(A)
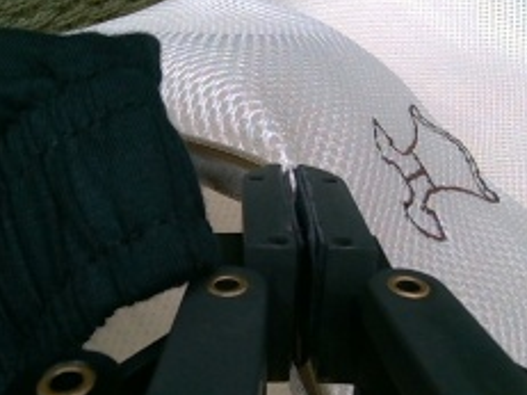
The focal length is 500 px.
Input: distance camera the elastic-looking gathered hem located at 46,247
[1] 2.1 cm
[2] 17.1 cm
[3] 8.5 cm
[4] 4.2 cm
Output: 3
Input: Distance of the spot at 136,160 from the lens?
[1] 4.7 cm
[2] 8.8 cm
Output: 2
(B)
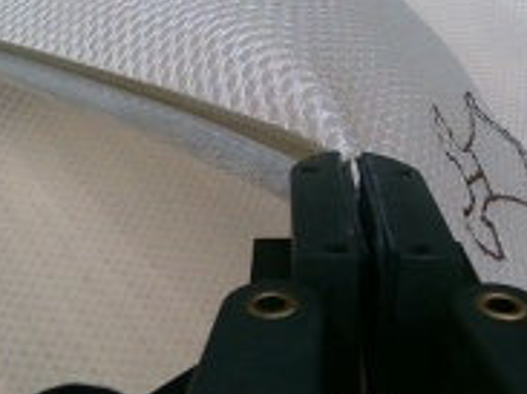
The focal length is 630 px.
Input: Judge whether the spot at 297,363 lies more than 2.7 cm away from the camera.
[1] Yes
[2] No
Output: 1
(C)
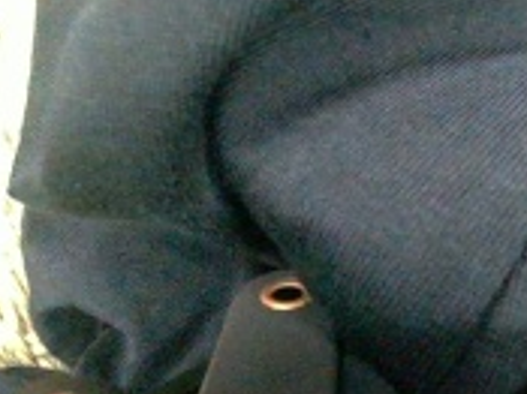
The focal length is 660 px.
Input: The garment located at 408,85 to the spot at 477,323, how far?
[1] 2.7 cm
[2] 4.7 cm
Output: 1
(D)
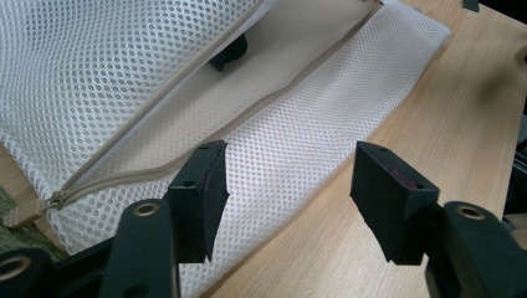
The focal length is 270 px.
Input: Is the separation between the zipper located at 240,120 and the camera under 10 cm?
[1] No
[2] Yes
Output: 1
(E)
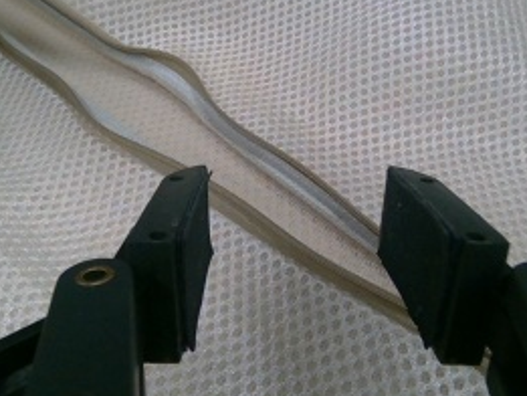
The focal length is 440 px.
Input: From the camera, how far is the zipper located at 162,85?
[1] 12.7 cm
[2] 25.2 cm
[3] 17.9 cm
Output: 3
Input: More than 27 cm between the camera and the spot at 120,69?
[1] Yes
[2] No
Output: 2
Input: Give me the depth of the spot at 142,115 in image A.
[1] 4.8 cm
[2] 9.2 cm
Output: 2
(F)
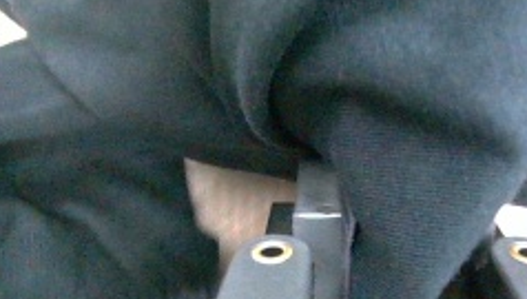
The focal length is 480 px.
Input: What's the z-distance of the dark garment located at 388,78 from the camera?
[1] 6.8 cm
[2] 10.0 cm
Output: 1
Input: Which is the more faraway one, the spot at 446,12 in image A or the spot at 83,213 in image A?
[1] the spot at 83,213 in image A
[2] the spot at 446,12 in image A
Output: 2
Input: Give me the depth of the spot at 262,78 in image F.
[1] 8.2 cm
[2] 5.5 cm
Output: 1
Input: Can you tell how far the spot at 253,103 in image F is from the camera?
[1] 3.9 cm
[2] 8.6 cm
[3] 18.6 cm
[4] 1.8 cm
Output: 2
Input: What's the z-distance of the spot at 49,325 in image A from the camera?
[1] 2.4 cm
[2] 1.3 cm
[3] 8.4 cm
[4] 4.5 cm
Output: 3
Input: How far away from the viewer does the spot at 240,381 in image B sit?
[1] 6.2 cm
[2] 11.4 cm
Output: 1
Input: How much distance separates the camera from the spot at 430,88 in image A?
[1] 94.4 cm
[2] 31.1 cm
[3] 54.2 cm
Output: 2
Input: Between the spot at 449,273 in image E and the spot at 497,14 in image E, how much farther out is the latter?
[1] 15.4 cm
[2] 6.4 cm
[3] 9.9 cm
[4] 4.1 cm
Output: 3
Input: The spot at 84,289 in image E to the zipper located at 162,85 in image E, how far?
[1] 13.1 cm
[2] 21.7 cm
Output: 1
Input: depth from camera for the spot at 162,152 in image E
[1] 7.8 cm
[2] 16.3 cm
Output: 2
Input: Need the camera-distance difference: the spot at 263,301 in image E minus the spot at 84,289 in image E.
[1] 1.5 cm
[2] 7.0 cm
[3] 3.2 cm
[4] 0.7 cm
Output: 2
